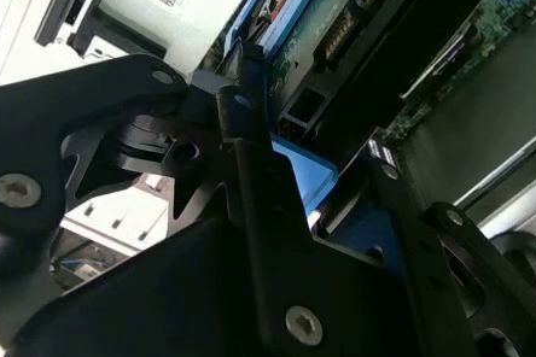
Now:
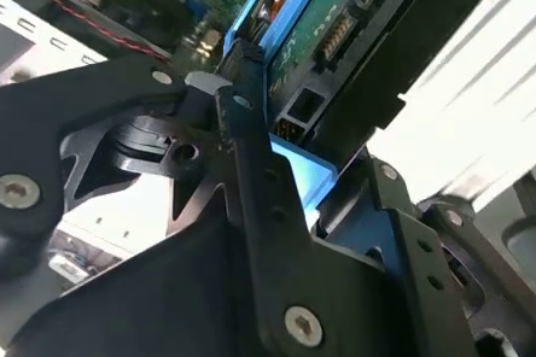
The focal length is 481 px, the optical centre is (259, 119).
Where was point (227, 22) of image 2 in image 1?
hidden
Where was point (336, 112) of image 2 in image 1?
moved
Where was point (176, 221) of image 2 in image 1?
on the gripper
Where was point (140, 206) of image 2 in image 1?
hidden
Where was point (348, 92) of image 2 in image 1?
moved
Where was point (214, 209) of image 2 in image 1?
on the gripper
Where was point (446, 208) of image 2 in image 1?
on the gripper
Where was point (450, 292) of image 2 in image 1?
on the gripper
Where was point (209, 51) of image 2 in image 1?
hidden
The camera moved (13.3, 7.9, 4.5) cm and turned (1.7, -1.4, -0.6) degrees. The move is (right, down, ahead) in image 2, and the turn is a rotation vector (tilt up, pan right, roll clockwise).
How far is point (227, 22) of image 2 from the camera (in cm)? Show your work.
Same point in image 1: hidden, so can't triangulate
Estimated depth ≈ 45.8 cm
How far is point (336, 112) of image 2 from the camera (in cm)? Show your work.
Same point in image 1: it moved, so can't triangulate
Estimated depth ≈ 12.6 cm
